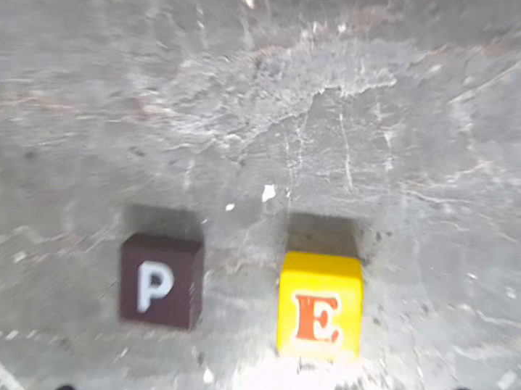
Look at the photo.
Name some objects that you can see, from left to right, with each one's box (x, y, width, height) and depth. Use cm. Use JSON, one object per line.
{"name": "dark brown letter block", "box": [120, 234, 84, 95], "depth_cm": 18.5}
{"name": "yellow letter block", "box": [277, 252, 86, 109], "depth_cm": 17.2}

